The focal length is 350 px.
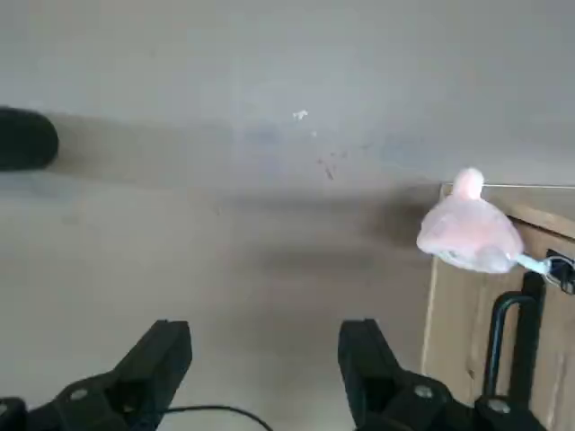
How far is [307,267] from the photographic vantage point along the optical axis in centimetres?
58.6

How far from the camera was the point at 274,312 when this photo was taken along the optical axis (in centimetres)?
60.5

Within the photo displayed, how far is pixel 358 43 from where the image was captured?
51.1 cm

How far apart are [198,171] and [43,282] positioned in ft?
1.131

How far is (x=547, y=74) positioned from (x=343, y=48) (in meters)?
0.306

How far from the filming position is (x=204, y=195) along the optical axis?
0.566 metres

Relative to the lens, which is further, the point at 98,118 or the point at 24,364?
the point at 24,364

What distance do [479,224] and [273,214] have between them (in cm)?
32.0

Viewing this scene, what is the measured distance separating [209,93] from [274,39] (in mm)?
127

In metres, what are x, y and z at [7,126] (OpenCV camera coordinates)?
(-0.370, -0.122, 0.452)

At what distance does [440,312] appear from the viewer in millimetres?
549

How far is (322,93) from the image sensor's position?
0.527 meters

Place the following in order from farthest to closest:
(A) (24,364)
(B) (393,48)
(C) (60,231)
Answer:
1. (A) (24,364)
2. (C) (60,231)
3. (B) (393,48)

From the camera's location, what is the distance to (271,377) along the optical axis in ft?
2.074

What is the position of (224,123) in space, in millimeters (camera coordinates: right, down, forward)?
(-103, -149, 541)

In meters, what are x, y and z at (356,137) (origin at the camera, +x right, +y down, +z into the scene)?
(0.102, -0.126, 0.539)

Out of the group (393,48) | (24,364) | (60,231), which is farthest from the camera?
(24,364)

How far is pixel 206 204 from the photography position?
0.569 meters

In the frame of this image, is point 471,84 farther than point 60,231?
No

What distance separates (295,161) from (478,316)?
0.334 meters

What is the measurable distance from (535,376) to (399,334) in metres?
0.288

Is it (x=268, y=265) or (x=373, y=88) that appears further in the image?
(x=268, y=265)

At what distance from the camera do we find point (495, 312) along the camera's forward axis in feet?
1.086
